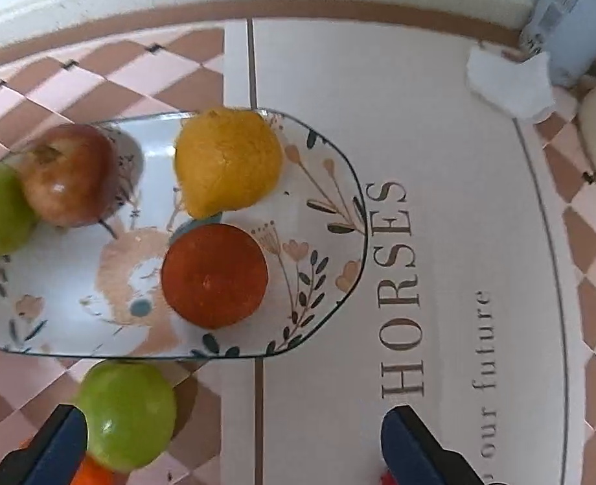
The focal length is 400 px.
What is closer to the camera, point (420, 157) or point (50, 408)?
point (50, 408)

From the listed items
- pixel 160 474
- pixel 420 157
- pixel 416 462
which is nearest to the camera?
pixel 416 462

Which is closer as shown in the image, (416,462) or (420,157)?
(416,462)

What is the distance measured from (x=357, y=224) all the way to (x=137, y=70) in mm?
229

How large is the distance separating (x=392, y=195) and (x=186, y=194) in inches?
5.49

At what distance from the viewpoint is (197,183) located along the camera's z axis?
0.207 meters

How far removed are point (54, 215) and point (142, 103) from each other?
132 mm

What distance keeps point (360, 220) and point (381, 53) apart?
7.26 inches

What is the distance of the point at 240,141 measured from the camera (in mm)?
206

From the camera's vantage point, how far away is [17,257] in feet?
0.762

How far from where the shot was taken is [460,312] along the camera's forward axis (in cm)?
25.0

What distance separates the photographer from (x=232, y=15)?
0.330 metres

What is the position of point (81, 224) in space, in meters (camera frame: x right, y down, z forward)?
(-0.131, -0.015, 0.219)

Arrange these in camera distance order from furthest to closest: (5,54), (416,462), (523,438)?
(5,54)
(523,438)
(416,462)

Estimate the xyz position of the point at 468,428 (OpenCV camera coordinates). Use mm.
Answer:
(116, 115, 224)

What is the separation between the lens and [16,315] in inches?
8.44

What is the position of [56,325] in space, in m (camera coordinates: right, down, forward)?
(-0.150, 0.049, 0.214)

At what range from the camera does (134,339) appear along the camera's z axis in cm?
20.9

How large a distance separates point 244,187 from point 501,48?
1.093 feet

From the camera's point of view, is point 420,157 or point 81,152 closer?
point 81,152

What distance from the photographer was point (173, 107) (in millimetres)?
290

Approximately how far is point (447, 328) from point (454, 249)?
5.4 cm

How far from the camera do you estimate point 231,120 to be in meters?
0.207
